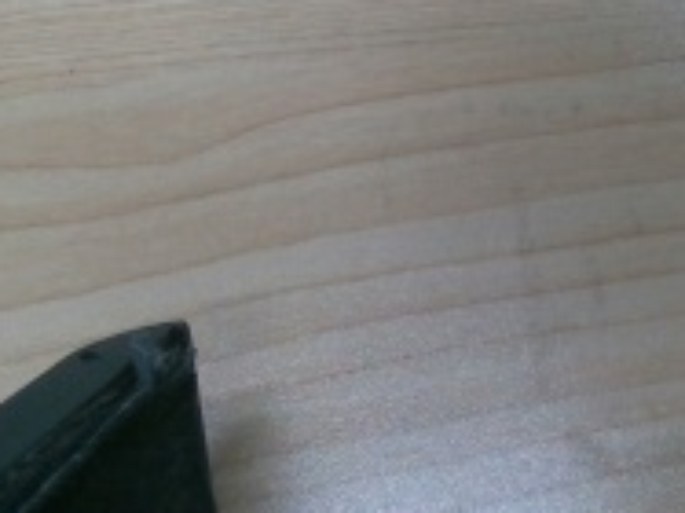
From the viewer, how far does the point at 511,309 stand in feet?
0.357

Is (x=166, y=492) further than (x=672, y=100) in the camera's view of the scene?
No

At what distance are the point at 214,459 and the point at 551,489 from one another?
0.142 feet

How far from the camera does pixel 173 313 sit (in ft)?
0.389

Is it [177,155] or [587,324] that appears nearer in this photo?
[587,324]

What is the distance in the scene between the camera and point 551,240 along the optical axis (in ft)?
0.371

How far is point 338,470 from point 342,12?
8.1cm

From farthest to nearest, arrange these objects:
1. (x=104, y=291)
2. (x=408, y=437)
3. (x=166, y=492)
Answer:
(x=104, y=291)
(x=408, y=437)
(x=166, y=492)

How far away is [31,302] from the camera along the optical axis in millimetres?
124

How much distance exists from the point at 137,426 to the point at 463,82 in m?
0.080

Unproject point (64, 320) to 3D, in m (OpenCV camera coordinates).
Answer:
(-0.038, 0.009, 0.122)

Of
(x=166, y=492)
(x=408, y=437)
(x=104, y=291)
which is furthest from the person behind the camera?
(x=104, y=291)

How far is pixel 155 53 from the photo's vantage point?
146mm

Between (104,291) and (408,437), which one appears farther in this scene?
(104,291)

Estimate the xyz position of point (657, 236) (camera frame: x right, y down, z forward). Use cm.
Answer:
(4.6, -0.3, 11.0)

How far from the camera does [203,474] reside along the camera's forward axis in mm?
91

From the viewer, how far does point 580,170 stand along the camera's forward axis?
11.8cm

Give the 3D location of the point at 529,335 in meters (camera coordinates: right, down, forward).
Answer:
(0.026, 0.011, 0.106)

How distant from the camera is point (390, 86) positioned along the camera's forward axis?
5.25 inches

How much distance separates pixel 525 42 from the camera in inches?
5.25

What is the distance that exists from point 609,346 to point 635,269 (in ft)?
0.042

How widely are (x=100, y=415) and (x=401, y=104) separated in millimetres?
75

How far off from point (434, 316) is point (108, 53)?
0.076m
